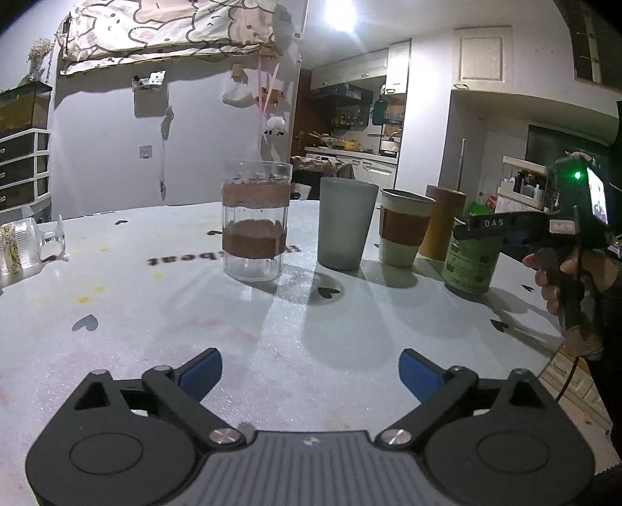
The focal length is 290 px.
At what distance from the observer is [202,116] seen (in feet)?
3.37

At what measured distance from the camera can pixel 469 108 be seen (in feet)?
5.03

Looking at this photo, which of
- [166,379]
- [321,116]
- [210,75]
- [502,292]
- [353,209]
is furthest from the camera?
[321,116]

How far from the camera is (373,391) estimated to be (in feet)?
0.62

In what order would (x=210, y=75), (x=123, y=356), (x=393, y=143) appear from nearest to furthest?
(x=123, y=356) → (x=210, y=75) → (x=393, y=143)

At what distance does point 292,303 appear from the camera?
0.944 ft

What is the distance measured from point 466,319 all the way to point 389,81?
237.5cm

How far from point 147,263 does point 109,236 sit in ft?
0.54

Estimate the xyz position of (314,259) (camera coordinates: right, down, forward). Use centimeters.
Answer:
(0.6, -3.3, 39.8)

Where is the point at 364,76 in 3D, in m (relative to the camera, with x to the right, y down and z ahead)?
(0.515, -1.954, 2.183)

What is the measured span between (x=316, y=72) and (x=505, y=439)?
3.82m

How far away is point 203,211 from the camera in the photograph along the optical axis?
0.58m

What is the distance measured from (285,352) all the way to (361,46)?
2.83 m

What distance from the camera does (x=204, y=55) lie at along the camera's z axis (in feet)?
2.86

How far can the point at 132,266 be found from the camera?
31.7cm

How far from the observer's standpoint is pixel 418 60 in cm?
155.1

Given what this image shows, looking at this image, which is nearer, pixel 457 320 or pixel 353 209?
pixel 457 320

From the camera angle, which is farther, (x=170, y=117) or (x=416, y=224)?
(x=170, y=117)

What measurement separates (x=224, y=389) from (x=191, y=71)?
1282 millimetres

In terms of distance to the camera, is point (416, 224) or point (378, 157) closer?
point (416, 224)

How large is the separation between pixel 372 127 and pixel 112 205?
2715mm

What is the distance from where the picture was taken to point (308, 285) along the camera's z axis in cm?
32.6

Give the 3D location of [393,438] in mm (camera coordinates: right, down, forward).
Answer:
(20, 37, 60)
